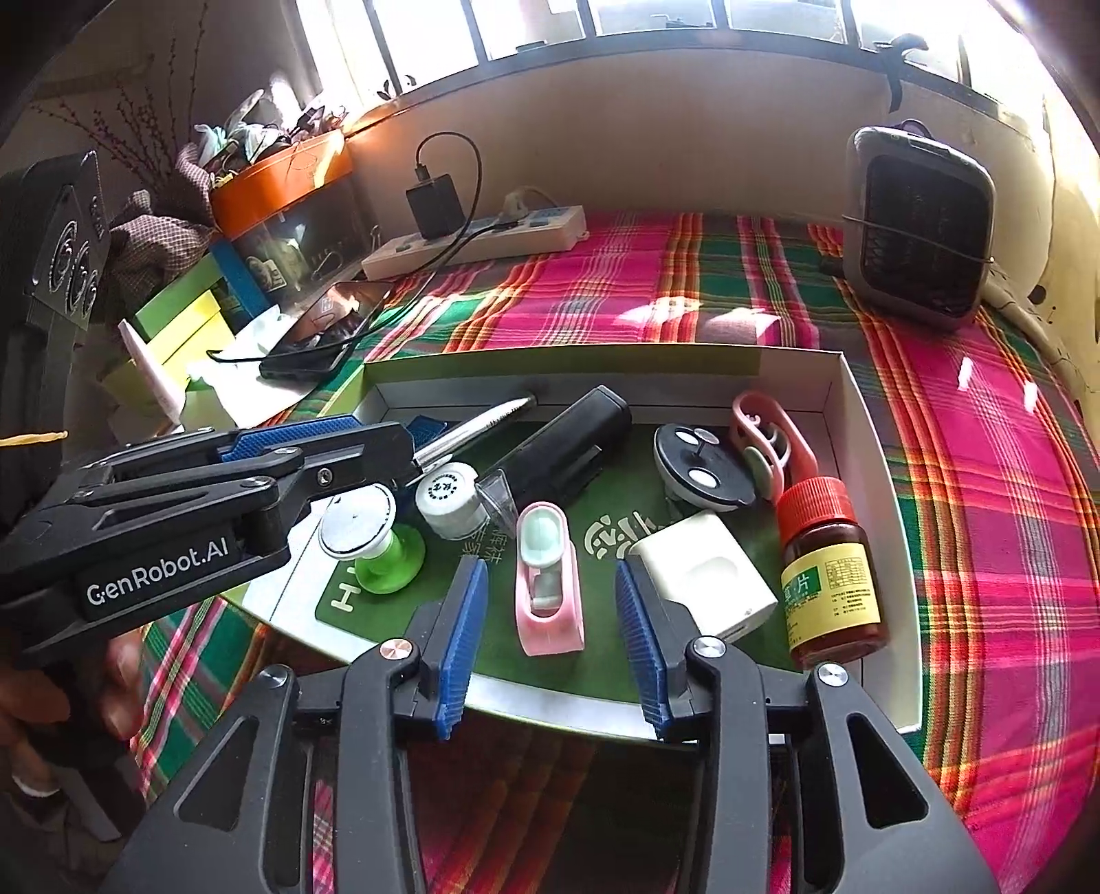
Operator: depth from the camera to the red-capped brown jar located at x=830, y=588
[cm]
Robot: 9.3cm
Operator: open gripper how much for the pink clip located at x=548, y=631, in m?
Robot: 0.019m
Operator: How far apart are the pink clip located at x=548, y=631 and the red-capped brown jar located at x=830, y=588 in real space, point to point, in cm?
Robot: 8.2cm
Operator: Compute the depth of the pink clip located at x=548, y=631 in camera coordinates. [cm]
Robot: 11.6cm
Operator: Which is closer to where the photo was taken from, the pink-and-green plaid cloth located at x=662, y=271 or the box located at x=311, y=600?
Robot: the box
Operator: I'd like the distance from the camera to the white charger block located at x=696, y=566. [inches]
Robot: 4.6in
